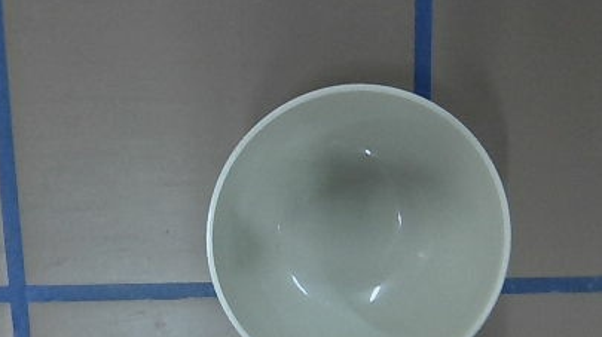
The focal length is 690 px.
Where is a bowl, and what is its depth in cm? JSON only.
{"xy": [360, 220], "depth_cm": 41.1}
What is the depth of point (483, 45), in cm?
39.4
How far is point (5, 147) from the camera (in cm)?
39.1
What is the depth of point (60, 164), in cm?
39.4
